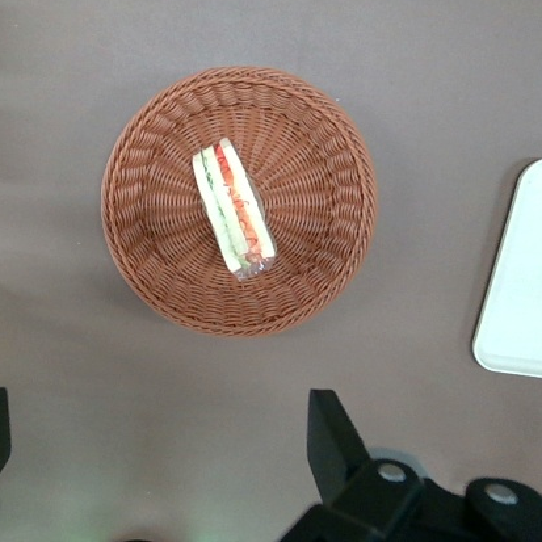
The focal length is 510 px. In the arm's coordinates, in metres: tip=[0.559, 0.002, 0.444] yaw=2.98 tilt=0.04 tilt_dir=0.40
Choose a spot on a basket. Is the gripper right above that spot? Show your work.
Basket: pixel (299, 147)
Spot straight below the gripper: (200, 209)
Gap right in the picture ~ 0.111 m
Gap up in the picture ~ 0.068 m
Picture right, in the arm's axes = (cos(yaw), sin(yaw)) = (cos(2.98), sin(2.98)) = (-0.987, 0.161)
Picture up, in the arm's axes = (-sin(yaw), cos(yaw)) = (-0.161, -0.987)
Move = gap right * picture right + gap up * picture up = 0.111 * (-0.987, 0.161) + 0.068 * (-0.161, -0.987) = (-0.121, -0.049) m
Goal = tip + move = (0.559, 0.002) + (-0.121, -0.049) = (0.438, -0.047) m
Distance to move = sqrt((-0.121)**2 + (-0.049)**2) = 0.131 m
Lined up (within 0.02 m)? 0.131 >= 0.02, so no
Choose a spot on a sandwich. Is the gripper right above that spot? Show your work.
Sandwich: pixel (232, 208)
Spot straight below the gripper: (200, 209)
Gap right in the picture ~ 0.034 m
Gap up in the picture ~ 0.012 m
Picture right, in the arm's axes = (cos(yaw), sin(yaw)) = (cos(2.98), sin(2.98)) = (-0.987, 0.161)
Picture up, in the arm's axes = (-sin(yaw), cos(yaw)) = (-0.161, -0.987)
Move = gap right * picture right + gap up * picture up = 0.034 * (-0.987, 0.161) + 0.012 * (-0.161, -0.987) = (-0.035, -0.006) m
Goal = tip + move = (0.559, 0.002) + (-0.035, -0.006) = (0.524, -0.004) m
Distance to move = sqrt((-0.035)**2 + (-0.006)**2) = 0.036 m
Lined up (within 0.02 m)? 0.036 >= 0.02, so no
